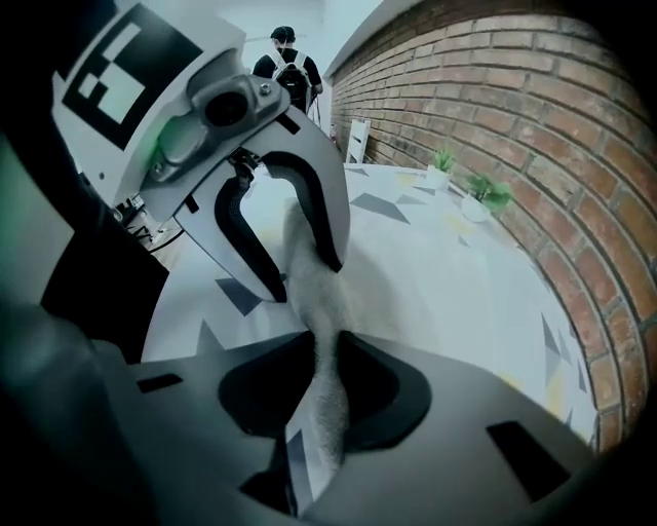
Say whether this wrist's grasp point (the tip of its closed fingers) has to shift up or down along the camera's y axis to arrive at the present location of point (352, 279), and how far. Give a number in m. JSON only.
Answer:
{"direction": "up", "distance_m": 0.033}

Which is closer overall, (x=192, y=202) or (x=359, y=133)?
(x=192, y=202)

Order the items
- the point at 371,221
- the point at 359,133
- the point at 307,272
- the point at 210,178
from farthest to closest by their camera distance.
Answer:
the point at 359,133
the point at 371,221
the point at 307,272
the point at 210,178

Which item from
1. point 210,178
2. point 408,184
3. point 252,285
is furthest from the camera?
point 408,184

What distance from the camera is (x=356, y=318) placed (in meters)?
0.123

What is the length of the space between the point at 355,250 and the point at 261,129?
14.1 cm

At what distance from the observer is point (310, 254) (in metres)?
0.136

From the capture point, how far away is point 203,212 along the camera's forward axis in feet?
0.236

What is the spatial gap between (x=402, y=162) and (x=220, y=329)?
78.9cm

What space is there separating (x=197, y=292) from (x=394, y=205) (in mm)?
303

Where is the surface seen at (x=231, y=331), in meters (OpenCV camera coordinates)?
(-0.082, 0.060, 0.110)

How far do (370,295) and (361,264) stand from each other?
0.036 meters

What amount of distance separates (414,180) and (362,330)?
0.402 meters

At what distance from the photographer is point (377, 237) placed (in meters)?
0.191

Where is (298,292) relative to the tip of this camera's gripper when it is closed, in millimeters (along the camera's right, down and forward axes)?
(-19, -25, 20)

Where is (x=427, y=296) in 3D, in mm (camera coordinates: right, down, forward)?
(97, 37, 138)

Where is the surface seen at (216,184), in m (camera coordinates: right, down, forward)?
(-0.062, -0.041, 0.069)

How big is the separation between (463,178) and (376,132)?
2.188 ft

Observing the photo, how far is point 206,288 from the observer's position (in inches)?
5.26

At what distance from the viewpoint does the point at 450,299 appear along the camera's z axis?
13.5 centimetres

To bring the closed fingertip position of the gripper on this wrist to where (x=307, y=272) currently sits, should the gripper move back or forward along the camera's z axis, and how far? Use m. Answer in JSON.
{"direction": "forward", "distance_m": 0.024}

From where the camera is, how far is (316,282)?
0.413 feet

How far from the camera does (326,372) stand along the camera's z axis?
9.6 centimetres

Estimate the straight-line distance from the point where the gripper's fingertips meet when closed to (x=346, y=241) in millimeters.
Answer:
68

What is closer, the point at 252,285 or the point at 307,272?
the point at 252,285

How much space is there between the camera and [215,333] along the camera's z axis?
0.350ft

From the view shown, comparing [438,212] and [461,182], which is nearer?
[438,212]
